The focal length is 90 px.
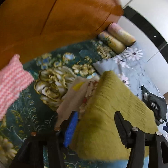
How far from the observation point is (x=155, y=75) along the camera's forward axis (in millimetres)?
1376

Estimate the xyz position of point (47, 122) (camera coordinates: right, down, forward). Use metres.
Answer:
(-0.125, 0.124, 0.245)

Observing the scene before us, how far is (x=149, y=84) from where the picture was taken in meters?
0.97

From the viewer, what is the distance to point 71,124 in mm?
85

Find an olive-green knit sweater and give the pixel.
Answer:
[111, 110]

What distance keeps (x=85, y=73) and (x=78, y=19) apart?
332 millimetres

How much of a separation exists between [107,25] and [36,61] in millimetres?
884

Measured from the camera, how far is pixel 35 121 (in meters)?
0.22

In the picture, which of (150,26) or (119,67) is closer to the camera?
(119,67)

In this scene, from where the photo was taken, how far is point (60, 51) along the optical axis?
479mm

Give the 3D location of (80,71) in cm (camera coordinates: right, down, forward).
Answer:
(-2.2, -7.1, 46.8)

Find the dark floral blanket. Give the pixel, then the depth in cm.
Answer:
(38,111), 24.8 cm

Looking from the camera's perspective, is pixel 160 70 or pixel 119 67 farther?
pixel 160 70

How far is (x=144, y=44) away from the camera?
3.976ft

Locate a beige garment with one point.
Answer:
[74,97]

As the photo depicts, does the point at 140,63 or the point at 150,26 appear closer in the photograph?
the point at 140,63

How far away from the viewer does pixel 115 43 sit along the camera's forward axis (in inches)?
35.12

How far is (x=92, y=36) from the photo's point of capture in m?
0.78

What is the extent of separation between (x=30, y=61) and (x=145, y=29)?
180.8cm

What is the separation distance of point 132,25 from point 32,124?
1872 millimetres
